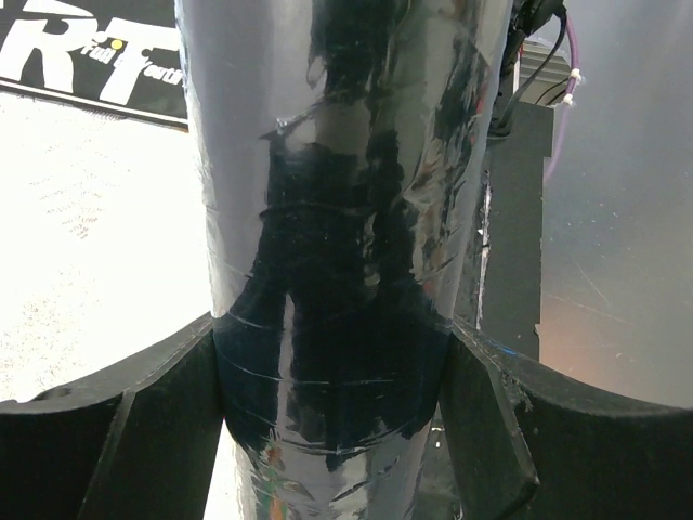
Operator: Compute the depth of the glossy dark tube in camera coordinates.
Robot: Its depth is about 67 mm.
